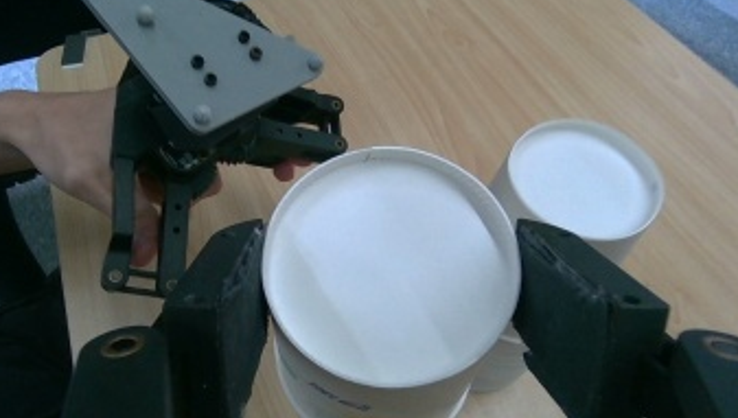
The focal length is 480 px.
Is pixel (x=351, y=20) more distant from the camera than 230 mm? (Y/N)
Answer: Y
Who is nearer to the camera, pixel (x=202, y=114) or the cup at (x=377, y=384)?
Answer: The cup at (x=377, y=384)
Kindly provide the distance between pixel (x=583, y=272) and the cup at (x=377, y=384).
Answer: 3.9 cm
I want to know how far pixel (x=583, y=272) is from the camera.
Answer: 7.9 cm
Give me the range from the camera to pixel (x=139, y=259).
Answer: 20.7 cm
